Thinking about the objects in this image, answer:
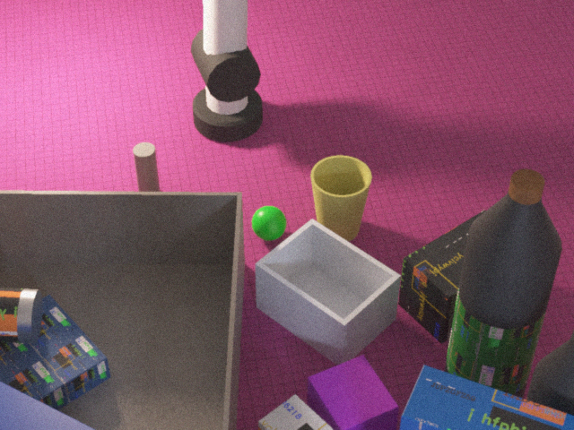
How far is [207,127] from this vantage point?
1.46 metres

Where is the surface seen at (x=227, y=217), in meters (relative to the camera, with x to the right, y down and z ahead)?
(-0.069, 0.003, 1.251)

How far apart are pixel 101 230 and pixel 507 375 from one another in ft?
1.62

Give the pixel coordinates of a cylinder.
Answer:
(146,167)

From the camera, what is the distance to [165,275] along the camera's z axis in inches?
51.05

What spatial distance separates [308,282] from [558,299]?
29.5 cm

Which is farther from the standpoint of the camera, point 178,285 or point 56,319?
point 178,285

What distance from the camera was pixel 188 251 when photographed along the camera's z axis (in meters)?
1.29

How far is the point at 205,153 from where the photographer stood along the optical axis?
1455 millimetres

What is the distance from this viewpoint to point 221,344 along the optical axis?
1223mm

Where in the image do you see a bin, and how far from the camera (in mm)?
(331,286), 1285 mm

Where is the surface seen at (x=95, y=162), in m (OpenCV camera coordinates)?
(-0.255, -0.070, 1.443)

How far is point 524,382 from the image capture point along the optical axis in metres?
1.13

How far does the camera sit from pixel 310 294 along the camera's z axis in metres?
1.28

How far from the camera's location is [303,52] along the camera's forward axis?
1.61 m

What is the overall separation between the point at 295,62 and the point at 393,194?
1.011 ft

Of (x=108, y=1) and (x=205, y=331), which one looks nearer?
(x=205, y=331)

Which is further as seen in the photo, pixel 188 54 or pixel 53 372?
pixel 188 54

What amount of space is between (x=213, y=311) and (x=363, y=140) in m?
0.36
